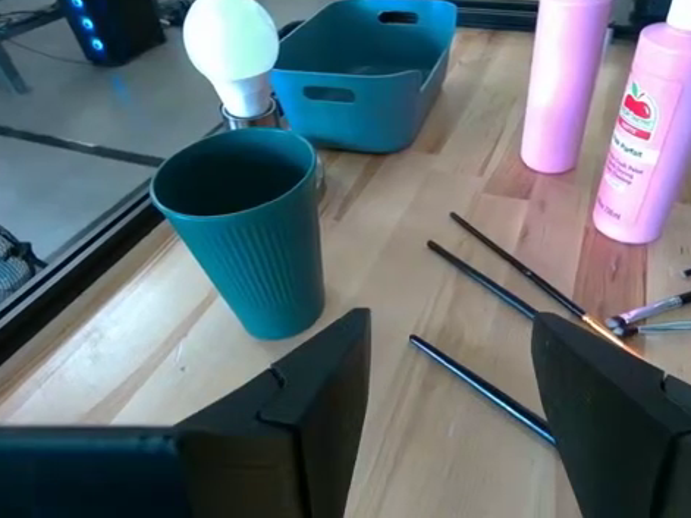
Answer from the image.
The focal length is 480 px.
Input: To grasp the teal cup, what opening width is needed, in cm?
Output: 6.9
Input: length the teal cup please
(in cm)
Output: 11.4
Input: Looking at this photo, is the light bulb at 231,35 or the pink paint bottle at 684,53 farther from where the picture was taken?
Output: light bulb
